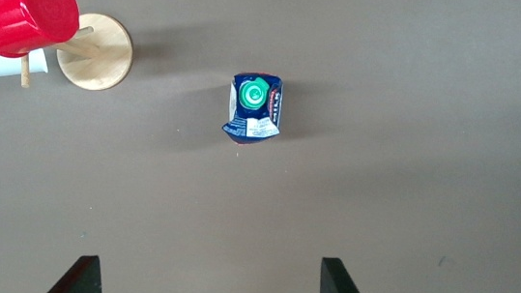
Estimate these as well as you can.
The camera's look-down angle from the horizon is 82°.
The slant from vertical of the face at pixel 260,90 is 81°.
